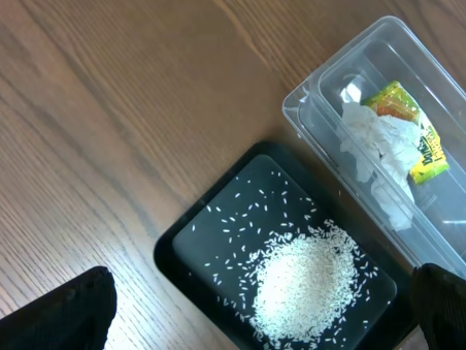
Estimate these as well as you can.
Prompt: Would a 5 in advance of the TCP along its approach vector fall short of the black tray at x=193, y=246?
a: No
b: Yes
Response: b

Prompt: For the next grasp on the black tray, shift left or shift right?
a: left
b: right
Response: a

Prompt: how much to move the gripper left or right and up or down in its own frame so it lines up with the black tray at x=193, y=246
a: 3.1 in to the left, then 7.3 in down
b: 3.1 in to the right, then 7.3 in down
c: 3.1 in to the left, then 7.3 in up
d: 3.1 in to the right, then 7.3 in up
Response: a

